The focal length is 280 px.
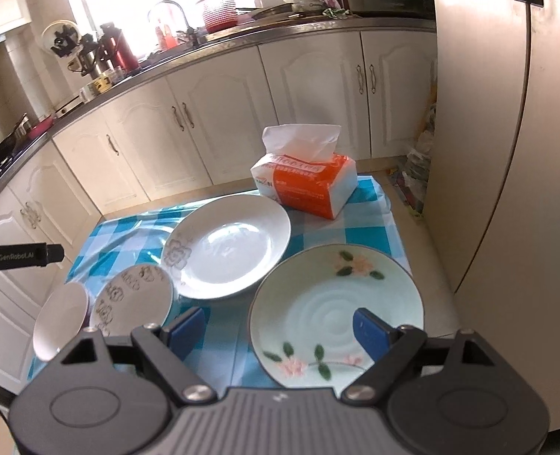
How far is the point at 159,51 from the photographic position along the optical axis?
1237mm

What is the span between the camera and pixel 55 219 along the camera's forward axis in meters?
1.08

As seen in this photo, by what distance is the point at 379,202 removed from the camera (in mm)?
369

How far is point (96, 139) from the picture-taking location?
3.625ft

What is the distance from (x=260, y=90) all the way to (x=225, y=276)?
3.000 ft

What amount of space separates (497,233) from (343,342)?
0.50 meters

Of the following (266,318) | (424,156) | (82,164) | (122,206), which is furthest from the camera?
(122,206)

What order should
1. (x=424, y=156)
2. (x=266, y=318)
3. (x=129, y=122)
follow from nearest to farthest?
(x=266, y=318) → (x=424, y=156) → (x=129, y=122)

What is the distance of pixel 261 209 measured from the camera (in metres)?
0.38

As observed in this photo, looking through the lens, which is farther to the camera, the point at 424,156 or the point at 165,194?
the point at 165,194

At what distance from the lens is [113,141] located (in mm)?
1123

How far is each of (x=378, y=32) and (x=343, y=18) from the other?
14.3cm

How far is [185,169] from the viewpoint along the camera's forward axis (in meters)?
1.27

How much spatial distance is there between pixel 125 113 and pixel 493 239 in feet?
4.62

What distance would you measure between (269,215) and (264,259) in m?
0.07

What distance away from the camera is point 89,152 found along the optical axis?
3.760 ft

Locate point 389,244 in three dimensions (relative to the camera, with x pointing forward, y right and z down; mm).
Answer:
(313, 131, 19)

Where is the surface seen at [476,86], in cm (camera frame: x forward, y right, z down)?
(44.2, 43.2, -32.3)

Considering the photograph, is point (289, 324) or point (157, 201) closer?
point (289, 324)

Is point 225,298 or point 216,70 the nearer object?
point 225,298

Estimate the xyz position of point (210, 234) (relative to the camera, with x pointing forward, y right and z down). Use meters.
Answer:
(0.394, -0.100, 0.009)

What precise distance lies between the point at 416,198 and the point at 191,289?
96.1cm

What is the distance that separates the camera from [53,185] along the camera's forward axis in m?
1.08
